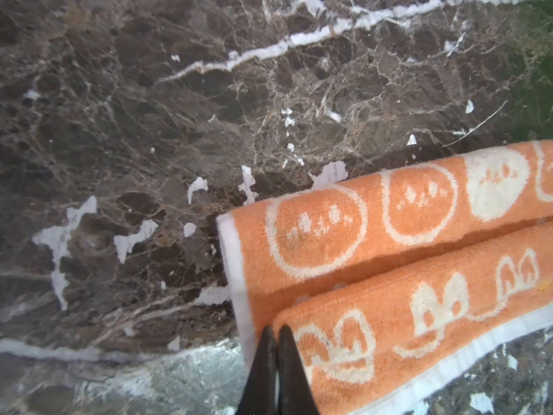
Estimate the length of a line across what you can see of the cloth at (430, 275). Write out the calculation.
True span ~ 12.6 cm
Edges: (407, 166), (453, 377)
Span in the image = sqrt((453 - 407)**2 + (377 - 166)**2) = 216 px
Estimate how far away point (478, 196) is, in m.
0.131
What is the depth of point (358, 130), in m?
0.133
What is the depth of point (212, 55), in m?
0.110
